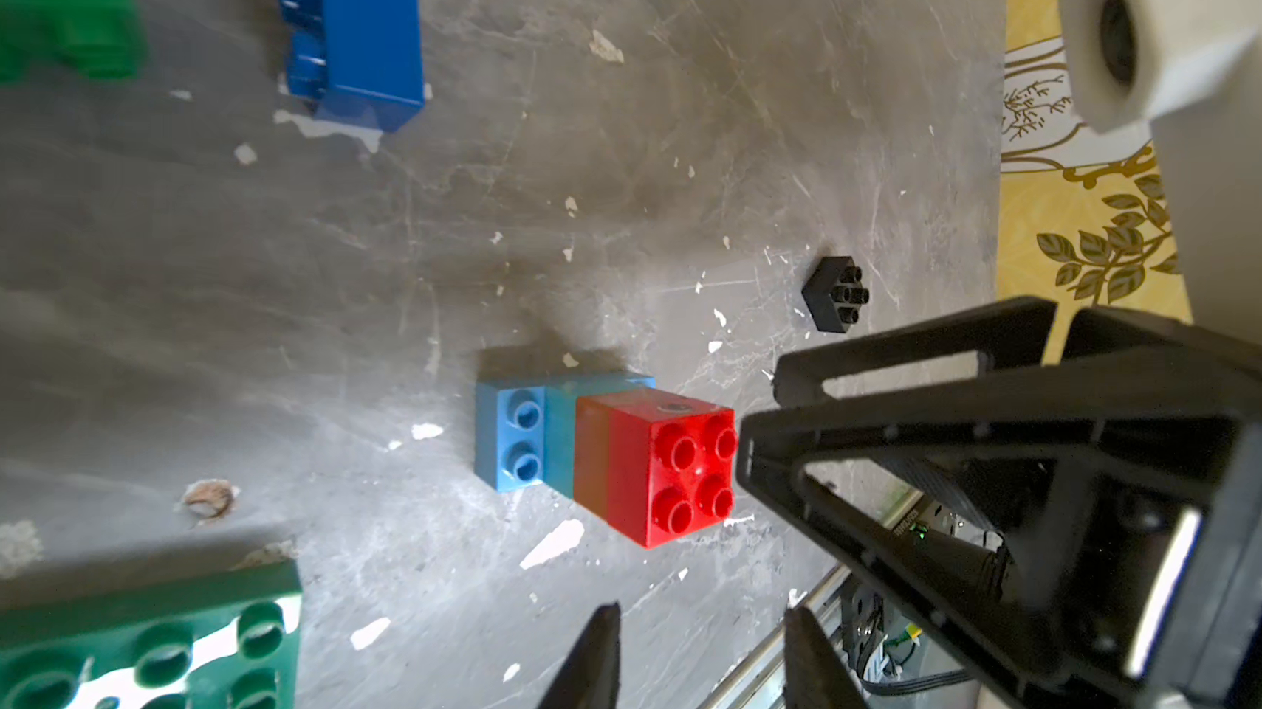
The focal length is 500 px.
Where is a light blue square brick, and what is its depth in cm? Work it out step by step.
Location: (512, 421)
Endpoints: (510, 490), (512, 381)
Size in the image = sqrt((512 - 510)^2 + (490 - 381)^2) = 109 px
Physical size: about 3.3 cm
Distance from the camera = focal length * physical size / size in the image = 500 * 3.3 / 109 = 15.1 cm
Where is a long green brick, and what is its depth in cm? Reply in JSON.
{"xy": [123, 679], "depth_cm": 10.4}
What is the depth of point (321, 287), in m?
0.14
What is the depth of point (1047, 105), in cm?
54.2
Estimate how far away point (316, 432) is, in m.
0.14
